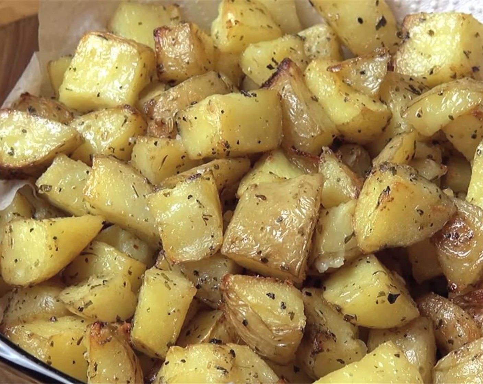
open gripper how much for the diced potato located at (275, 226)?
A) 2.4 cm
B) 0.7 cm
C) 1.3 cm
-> A)
